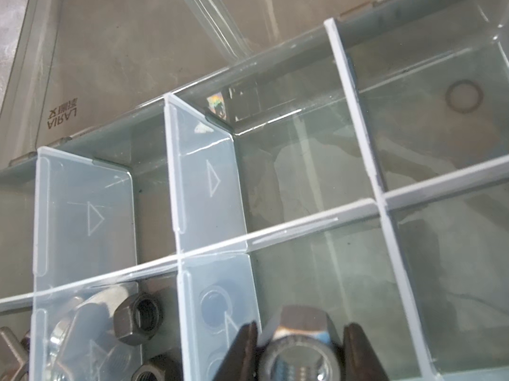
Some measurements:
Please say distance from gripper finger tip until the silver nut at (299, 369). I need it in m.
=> 0.010 metres, roughly.
